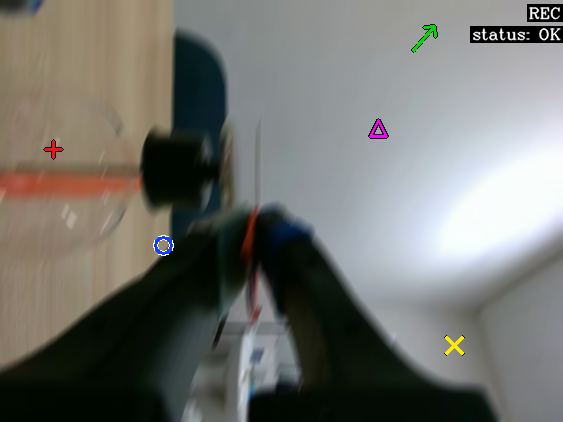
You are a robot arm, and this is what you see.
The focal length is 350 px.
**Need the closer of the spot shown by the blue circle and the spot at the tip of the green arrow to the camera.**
It's the spot shown by the blue circle.

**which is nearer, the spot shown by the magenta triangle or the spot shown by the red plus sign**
The nearer one is the spot shown by the red plus sign.

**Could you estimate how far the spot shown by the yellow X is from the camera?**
251.1 cm, roughly.

